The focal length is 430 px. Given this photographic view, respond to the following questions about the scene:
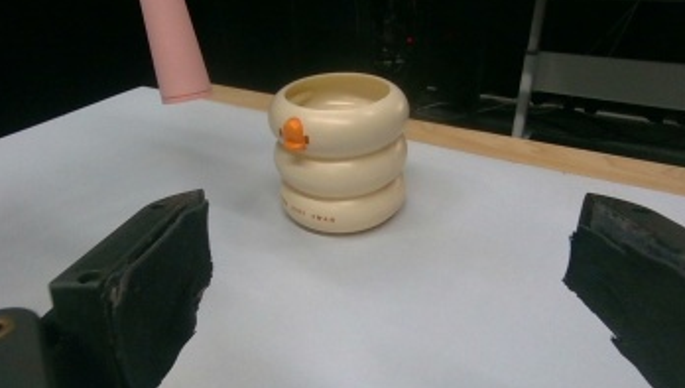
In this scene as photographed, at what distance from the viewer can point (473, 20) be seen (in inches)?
62.80

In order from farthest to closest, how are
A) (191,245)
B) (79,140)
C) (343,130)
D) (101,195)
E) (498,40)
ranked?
(498,40) > (79,140) > (101,195) > (343,130) > (191,245)

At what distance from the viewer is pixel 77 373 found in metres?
0.066

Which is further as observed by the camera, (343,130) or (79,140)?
(79,140)

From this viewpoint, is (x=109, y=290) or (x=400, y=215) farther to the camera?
(x=400, y=215)

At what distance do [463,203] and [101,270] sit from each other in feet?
1.050

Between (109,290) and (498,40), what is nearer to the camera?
(109,290)

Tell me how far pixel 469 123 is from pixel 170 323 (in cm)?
198.1

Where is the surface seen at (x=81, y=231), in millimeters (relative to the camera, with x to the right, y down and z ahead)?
(-211, 30, 346)

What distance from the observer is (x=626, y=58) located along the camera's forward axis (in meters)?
1.618

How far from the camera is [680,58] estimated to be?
5.049ft

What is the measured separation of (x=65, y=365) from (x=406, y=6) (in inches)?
81.71

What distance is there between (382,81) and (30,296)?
0.286 metres

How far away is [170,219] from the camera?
0.263 ft

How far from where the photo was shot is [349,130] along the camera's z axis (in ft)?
0.915

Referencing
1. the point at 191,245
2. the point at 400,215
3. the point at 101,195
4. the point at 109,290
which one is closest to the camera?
the point at 109,290

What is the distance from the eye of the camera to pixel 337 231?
31.7cm

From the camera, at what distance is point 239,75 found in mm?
1329

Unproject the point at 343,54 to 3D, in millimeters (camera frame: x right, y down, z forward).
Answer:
(5, -534, 1629)

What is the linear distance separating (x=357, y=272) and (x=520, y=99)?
5.059 ft

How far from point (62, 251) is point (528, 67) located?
1.607 metres

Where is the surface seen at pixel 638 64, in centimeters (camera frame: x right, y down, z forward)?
(99.2, -43.5, 141.1)

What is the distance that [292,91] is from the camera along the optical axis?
322mm
